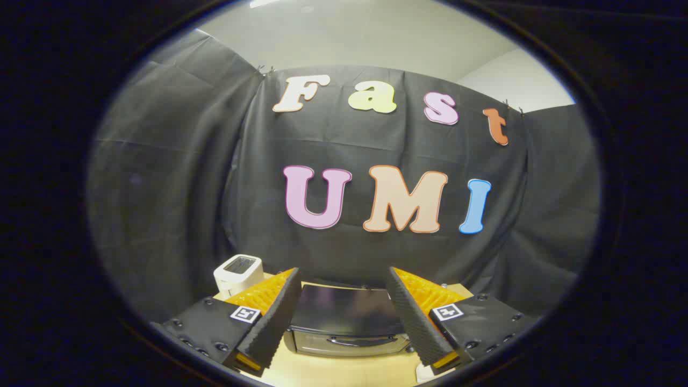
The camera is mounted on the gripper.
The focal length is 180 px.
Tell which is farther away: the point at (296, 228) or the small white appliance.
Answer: point at (296, 228)
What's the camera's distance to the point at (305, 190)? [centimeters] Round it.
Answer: 74
